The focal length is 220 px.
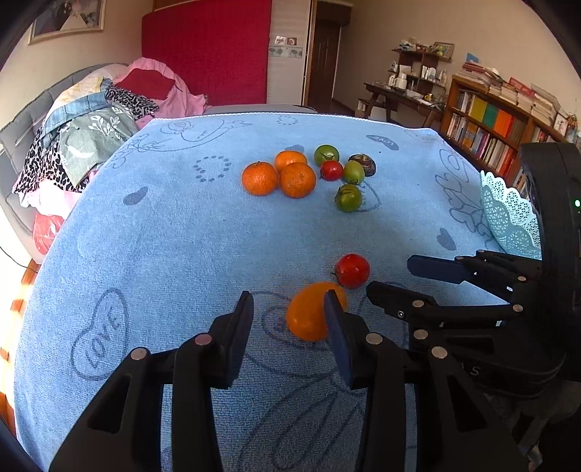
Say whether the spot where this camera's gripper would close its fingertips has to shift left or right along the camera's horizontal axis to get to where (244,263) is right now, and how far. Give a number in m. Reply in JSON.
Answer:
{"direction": "left", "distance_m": 0.035}

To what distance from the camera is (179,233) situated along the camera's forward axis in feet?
0.627

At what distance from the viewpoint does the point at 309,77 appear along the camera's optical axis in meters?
2.727

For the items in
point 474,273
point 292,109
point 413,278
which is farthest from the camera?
point 292,109

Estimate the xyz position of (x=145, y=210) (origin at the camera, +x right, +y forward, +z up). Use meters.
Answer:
(-0.155, 0.206, 0.032)

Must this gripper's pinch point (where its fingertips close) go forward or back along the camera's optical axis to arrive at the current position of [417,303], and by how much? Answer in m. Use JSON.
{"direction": "back", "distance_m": 0.023}

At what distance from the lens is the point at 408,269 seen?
0.627 ft

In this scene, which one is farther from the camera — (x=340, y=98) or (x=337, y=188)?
(x=340, y=98)

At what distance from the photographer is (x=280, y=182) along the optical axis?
0.234m

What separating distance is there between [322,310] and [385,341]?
0.059 meters

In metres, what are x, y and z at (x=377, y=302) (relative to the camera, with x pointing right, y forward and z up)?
(0.062, 0.142, -0.043)

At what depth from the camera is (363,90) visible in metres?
3.113

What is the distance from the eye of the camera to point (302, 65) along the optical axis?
255.4 centimetres

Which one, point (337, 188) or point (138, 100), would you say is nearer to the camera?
point (337, 188)

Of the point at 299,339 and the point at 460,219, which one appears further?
the point at 460,219

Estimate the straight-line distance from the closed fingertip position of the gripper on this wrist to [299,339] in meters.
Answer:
0.036

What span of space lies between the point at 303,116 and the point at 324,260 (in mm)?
426

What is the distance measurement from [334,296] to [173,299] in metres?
0.116

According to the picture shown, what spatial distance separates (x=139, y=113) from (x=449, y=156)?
4.204 ft

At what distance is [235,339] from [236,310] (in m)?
0.019

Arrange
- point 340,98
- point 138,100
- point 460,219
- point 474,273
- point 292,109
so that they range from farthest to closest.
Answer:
point 340,98, point 292,109, point 138,100, point 460,219, point 474,273

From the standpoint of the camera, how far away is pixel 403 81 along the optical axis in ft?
5.406

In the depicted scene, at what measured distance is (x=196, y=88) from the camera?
2.261 m

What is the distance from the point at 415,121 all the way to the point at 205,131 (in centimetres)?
257.1

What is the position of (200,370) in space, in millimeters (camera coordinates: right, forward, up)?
(-29, 60, -43)

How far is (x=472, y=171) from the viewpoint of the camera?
389 mm

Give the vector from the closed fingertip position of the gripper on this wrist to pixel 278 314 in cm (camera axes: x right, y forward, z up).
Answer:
(-0.7, 2.2, -1.8)
